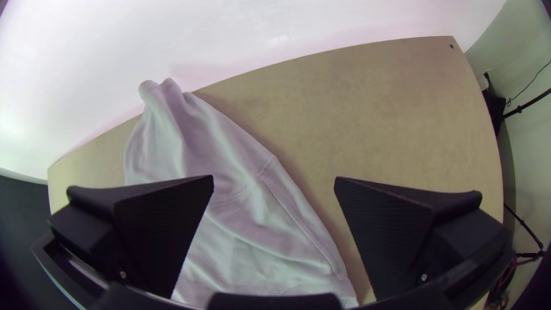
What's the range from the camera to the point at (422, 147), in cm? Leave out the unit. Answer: 16.3
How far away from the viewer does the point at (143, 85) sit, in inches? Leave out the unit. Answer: 8.1
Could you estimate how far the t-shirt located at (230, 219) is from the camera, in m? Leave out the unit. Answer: 0.188
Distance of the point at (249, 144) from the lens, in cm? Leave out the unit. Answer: 20.2
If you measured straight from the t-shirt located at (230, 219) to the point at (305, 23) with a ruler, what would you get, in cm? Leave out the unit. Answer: 23.1
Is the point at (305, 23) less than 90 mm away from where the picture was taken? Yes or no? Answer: no
